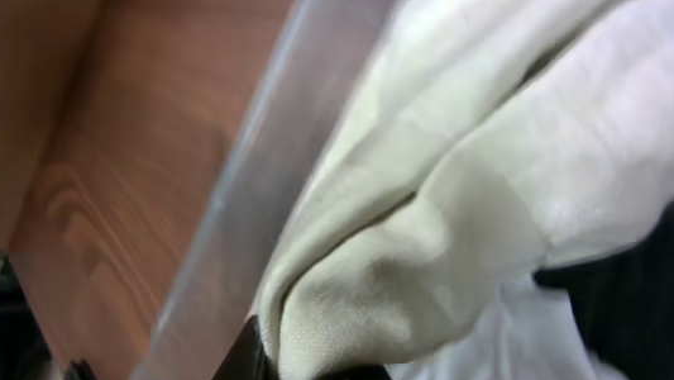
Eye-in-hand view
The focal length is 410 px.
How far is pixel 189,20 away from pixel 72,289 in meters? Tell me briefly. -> Somewhere around 0.416 metres.
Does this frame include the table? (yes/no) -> Yes
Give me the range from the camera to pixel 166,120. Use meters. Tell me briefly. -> Close to 0.514 metres.
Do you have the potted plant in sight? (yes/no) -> No
